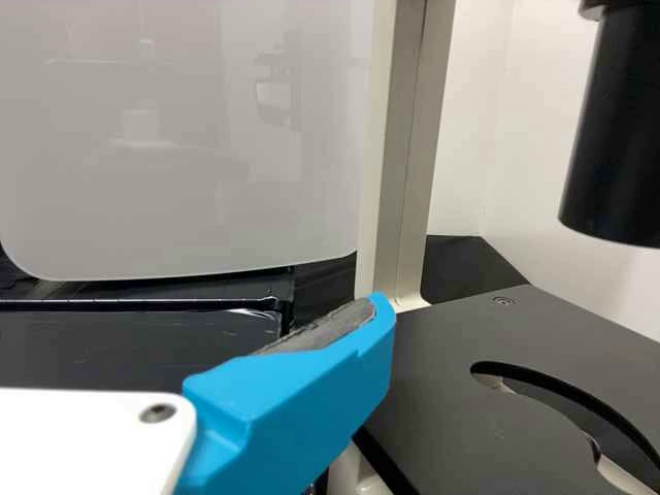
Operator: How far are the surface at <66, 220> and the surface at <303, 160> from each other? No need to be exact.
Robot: 16cm
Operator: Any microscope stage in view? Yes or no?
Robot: yes
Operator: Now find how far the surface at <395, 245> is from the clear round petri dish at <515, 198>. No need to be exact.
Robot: not in view
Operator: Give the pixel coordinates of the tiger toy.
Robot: not in view
